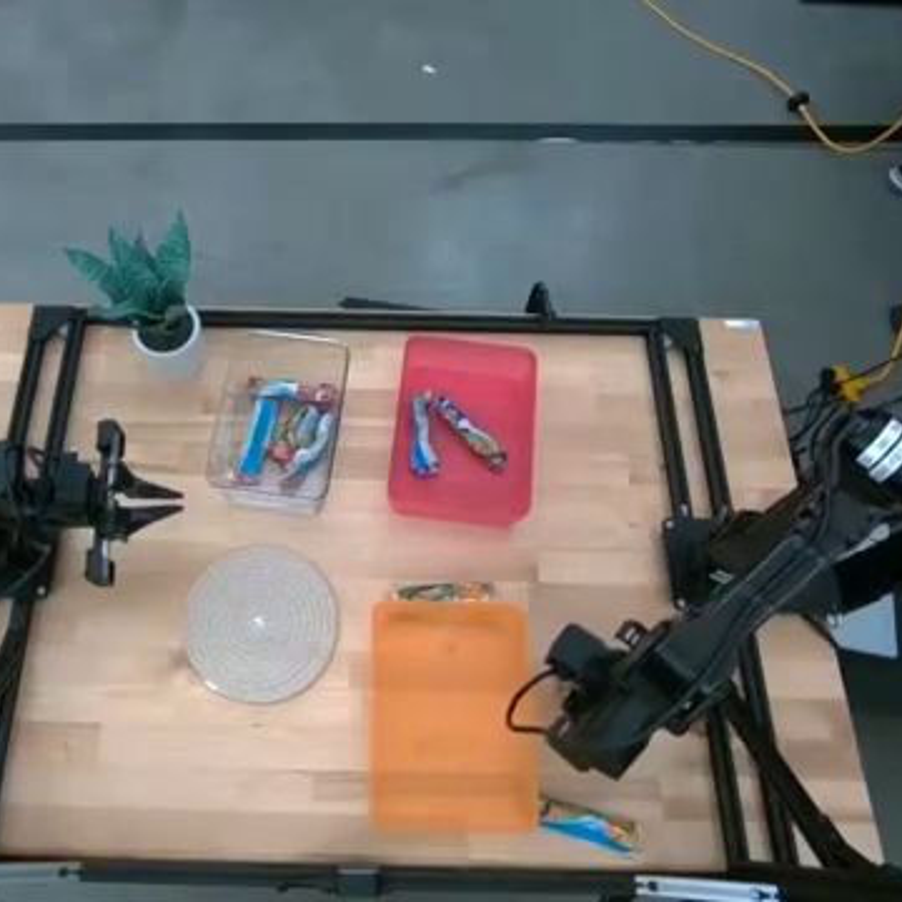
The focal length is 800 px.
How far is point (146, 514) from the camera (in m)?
0.88
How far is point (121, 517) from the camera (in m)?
0.86
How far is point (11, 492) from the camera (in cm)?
81.4
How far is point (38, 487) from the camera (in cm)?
87.1
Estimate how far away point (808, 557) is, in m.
0.67
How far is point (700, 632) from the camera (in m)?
0.72
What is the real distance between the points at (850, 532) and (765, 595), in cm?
8.6
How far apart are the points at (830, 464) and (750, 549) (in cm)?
24.0
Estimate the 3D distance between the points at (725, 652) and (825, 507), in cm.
15.4
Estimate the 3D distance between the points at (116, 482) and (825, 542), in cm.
69.2
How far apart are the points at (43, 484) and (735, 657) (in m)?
0.71
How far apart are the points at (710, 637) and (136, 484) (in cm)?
59.9
